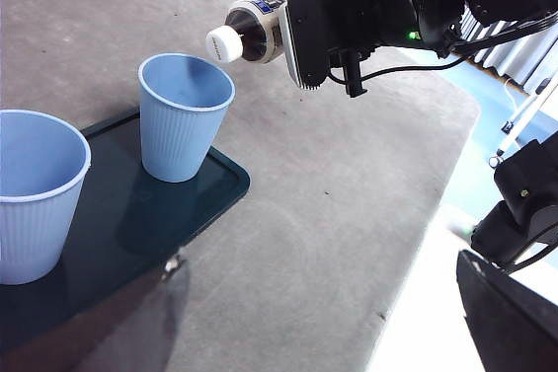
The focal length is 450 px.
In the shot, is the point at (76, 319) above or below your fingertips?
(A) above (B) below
(B)

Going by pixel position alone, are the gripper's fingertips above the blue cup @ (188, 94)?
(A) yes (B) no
(B)

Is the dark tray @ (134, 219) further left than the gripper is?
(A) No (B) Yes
(B)

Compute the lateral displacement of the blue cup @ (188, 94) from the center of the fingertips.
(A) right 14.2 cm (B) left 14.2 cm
(B)

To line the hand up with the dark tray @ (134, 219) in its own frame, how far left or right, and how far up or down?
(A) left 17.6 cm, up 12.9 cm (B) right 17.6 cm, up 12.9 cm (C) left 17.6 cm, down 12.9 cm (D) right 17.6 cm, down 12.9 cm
(C)

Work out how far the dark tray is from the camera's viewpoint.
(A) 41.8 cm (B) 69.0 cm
(A)

